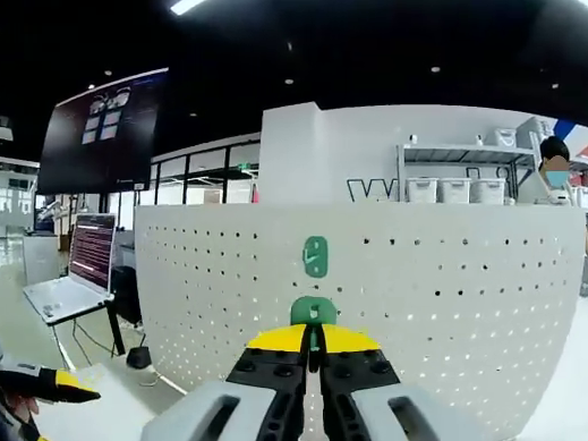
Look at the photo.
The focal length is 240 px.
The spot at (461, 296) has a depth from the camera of 19.1 cm.
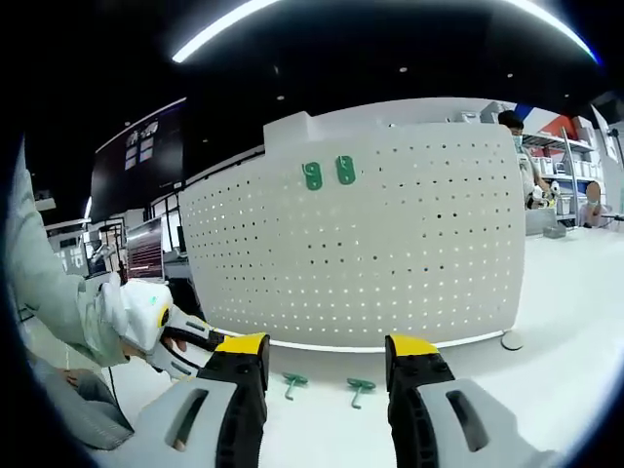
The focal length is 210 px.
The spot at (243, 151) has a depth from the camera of 356.8 cm.
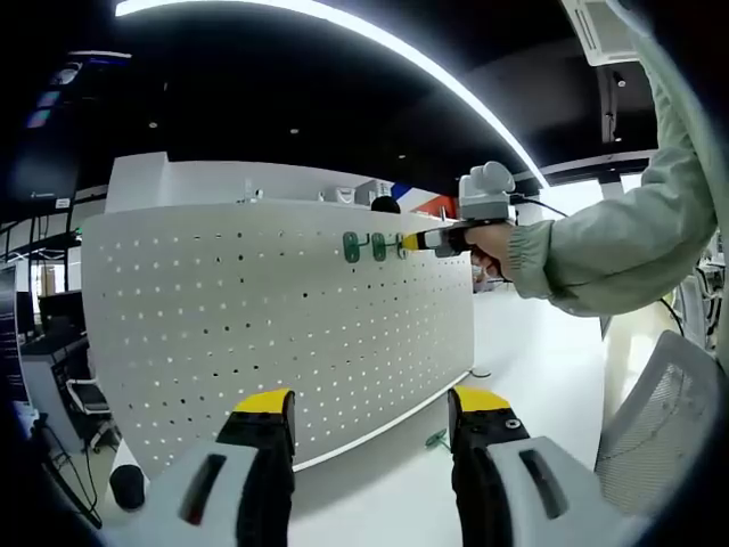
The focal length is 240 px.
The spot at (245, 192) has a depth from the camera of 243.2 cm.
